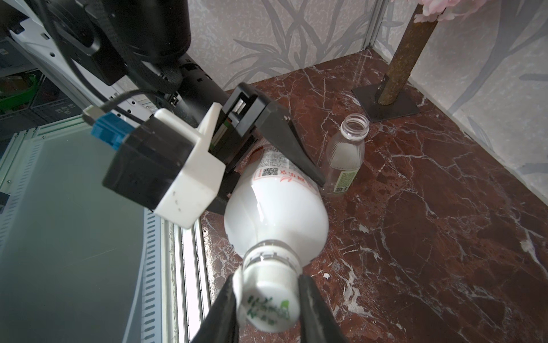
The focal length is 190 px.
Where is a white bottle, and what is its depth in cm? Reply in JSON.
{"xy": [276, 223], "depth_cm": 11.4}
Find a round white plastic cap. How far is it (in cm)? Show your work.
Position in the image: (271, 306)
Opposite edges: (242, 287), (298, 290)
Apparent span = sqrt((298 - 242)^2 + (290 - 287)^2) = 56 px
Real span: about 2.3 cm
Distance from the camera = focal length * real span / apparent span = 190 * 2.3 / 56 = 7.8 cm
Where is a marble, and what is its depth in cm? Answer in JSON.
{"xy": [429, 268], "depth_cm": 36.2}
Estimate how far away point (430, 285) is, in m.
0.35
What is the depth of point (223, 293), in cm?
7.8
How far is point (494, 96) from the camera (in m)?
0.46
